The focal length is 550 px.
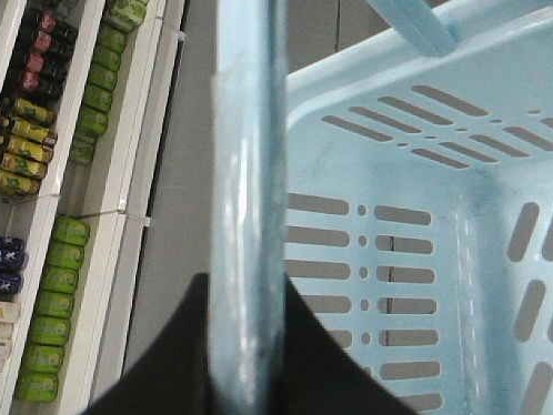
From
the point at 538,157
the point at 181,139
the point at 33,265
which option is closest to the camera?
the point at 538,157

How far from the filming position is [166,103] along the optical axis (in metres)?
2.388

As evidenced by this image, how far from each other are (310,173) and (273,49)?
191 mm

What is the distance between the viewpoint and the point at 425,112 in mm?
241

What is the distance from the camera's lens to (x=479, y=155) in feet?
0.966

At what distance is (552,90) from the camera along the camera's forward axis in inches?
8.43

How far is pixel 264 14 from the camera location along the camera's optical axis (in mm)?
95

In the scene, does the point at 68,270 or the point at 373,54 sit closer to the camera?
the point at 373,54

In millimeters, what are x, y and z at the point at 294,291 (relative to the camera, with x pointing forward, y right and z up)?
(99, 3, -15)

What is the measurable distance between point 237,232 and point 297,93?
0.164 m

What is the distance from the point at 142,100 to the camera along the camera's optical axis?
229.7 cm

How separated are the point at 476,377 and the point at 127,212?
2.010 m

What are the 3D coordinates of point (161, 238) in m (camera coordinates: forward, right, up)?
(2.189, -0.459, -0.123)

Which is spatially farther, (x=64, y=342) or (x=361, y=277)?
(x=64, y=342)

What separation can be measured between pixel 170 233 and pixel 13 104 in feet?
2.598

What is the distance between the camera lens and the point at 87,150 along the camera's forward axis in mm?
2420

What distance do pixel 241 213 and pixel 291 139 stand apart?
179 millimetres

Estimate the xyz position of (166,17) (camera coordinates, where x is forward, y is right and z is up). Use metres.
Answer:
(2.442, -0.503, 0.870)

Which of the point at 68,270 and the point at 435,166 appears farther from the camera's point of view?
the point at 68,270

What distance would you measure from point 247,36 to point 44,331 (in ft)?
7.332

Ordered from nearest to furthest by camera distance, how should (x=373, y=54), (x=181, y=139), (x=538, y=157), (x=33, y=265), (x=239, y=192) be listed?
(x=239, y=192) < (x=373, y=54) < (x=538, y=157) < (x=33, y=265) < (x=181, y=139)

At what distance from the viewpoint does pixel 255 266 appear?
83 millimetres

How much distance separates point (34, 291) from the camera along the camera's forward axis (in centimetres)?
197.4
